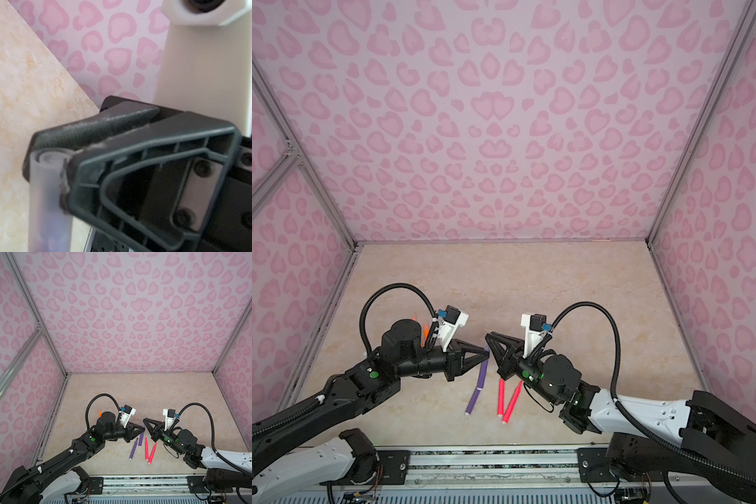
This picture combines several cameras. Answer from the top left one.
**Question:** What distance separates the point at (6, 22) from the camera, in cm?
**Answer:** 53.2

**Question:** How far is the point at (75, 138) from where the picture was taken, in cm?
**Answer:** 9.2

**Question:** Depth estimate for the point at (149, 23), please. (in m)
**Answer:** 0.640

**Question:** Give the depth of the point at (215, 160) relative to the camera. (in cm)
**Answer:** 12.1

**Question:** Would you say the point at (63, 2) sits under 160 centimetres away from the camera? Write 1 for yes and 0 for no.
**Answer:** 1

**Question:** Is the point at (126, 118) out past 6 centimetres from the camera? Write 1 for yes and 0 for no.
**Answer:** 1

